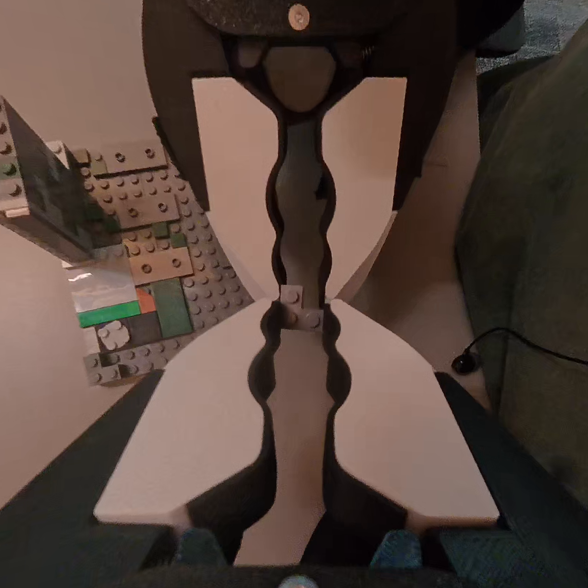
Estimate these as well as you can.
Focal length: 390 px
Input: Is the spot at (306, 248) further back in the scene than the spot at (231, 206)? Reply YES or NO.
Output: YES
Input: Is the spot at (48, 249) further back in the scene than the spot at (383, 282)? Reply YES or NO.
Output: NO
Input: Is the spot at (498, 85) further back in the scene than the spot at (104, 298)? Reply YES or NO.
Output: YES
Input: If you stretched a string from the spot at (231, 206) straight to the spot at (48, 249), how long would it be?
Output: around 0.105 m
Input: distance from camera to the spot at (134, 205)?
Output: around 0.227 m
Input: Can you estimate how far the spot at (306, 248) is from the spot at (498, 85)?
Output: around 0.203 m
